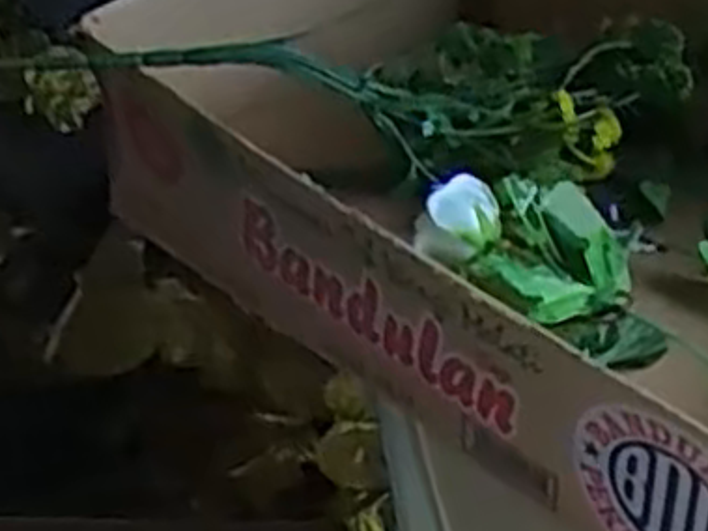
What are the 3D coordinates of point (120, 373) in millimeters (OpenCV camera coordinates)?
(-184, 88, 1083)

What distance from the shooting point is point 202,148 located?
51.9 centimetres

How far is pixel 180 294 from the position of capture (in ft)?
3.52

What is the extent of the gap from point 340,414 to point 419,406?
1.925 feet

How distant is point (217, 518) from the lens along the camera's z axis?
43.39 inches

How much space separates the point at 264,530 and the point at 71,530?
15.8cm

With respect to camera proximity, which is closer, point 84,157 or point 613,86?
point 613,86

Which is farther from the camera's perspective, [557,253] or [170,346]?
[170,346]

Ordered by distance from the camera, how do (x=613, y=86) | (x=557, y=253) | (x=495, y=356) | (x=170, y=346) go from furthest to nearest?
(x=170, y=346) → (x=613, y=86) → (x=557, y=253) → (x=495, y=356)

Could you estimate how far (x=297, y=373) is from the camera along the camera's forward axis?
106.3 cm

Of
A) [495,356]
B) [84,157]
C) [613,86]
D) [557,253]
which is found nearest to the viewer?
[495,356]

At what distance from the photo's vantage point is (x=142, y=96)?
52.3 centimetres

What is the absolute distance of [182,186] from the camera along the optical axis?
21.56 inches

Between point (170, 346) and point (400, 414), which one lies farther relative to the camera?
point (170, 346)

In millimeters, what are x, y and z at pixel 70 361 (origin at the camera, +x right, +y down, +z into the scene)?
(-221, 79, 1080)

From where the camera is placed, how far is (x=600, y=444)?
408 mm

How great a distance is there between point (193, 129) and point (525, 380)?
0.567ft

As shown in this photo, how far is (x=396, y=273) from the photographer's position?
45.3cm

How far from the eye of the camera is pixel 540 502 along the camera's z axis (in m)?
0.45

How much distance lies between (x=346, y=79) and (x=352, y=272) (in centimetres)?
9.5

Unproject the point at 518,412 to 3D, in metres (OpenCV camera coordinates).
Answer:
(0.057, 0.051, 0.440)

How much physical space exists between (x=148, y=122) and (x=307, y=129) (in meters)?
0.11

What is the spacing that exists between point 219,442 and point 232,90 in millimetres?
538
